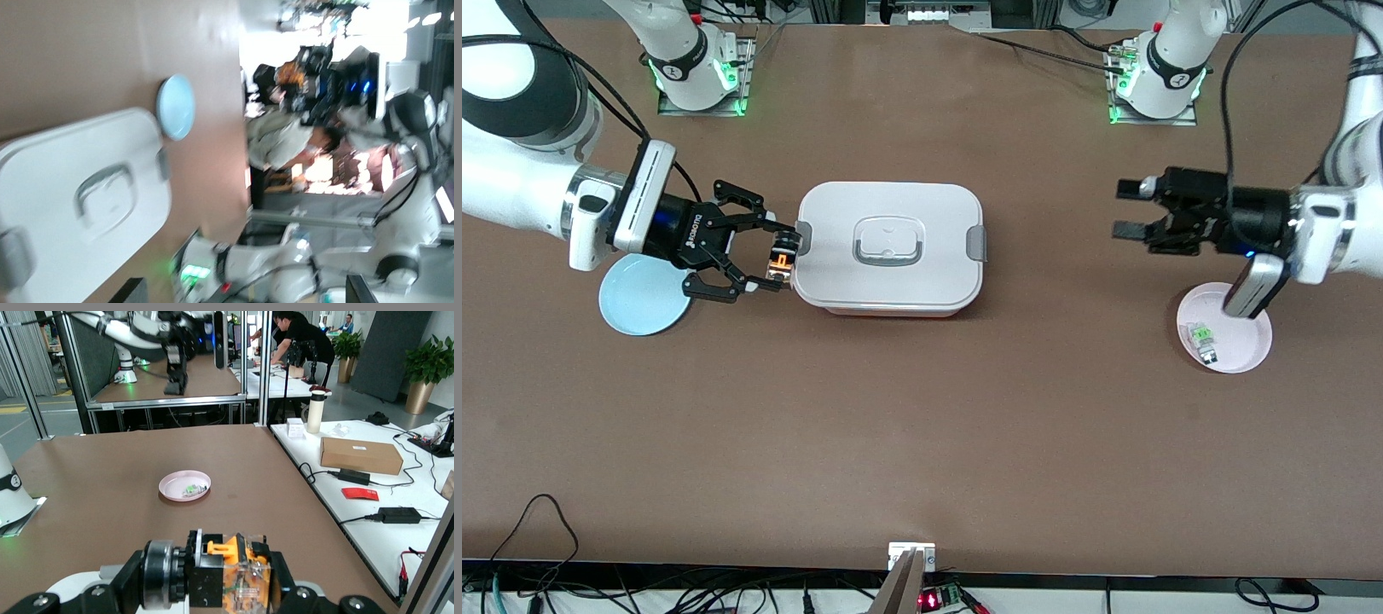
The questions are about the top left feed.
Q: how much further forward from the fingertips to the box at (78, 205)
Answer in inches. Round it. Return JSON.
A: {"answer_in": 11}
Q: How far do the fingertips need to slide left or right to match up with the box at (78, 205)? Answer in inches. Round it. Return JSON. Use signs: + is right.
A: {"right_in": -10}
